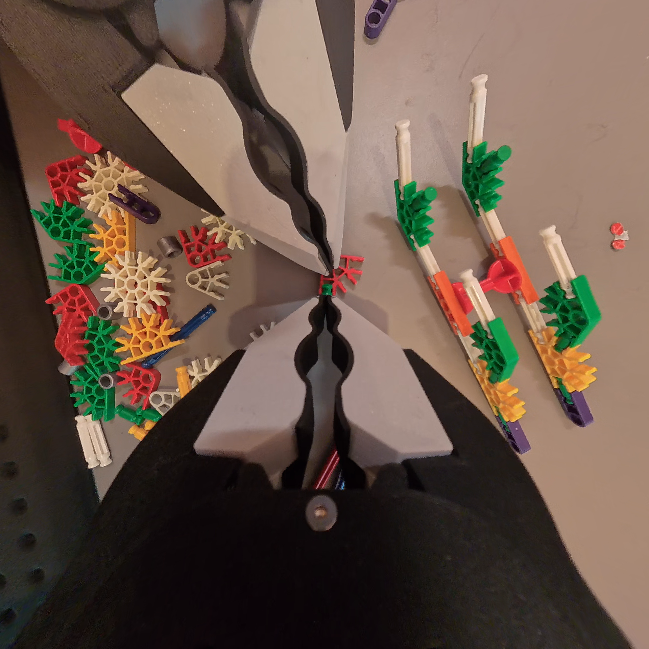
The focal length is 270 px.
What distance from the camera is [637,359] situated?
0.156 m

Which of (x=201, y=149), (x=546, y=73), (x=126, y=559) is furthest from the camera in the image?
(x=546, y=73)

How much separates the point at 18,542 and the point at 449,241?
302 mm

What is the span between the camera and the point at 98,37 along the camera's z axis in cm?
6.7

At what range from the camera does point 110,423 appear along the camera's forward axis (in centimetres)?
17.1

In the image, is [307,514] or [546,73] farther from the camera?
[546,73]

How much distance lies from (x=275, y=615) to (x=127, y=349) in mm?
161

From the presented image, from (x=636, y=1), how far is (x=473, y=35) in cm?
8.5

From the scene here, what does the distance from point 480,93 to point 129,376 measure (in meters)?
0.228

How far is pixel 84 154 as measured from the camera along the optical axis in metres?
0.162

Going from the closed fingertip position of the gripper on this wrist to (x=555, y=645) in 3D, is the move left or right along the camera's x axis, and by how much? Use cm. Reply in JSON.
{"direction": "right", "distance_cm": 3.1}

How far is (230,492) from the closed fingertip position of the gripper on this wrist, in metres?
0.112

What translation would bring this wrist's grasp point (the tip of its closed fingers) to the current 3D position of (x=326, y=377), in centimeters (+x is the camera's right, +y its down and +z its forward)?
(0.0, 4.7, 1.2)

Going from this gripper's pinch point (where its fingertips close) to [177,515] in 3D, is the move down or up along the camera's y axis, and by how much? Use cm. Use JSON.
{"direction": "down", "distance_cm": 4.9}

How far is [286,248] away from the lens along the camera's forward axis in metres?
0.124

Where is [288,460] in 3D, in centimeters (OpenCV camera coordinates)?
(-1.0, 3.7, 7.4)

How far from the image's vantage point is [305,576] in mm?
42

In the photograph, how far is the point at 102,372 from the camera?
16.5cm

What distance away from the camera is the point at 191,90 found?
79 mm

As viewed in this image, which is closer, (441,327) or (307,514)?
(307,514)

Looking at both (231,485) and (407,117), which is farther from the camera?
(407,117)

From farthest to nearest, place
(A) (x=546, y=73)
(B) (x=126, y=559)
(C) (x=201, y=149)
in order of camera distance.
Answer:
1. (A) (x=546, y=73)
2. (C) (x=201, y=149)
3. (B) (x=126, y=559)

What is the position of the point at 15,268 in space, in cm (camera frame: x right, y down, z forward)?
(-17.7, -3.2, 15.5)

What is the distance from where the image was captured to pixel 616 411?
6.24 inches

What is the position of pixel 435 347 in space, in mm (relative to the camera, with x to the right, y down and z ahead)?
(66, 14, 161)

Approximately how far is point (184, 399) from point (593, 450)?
0.221m

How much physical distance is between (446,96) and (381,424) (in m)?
0.182
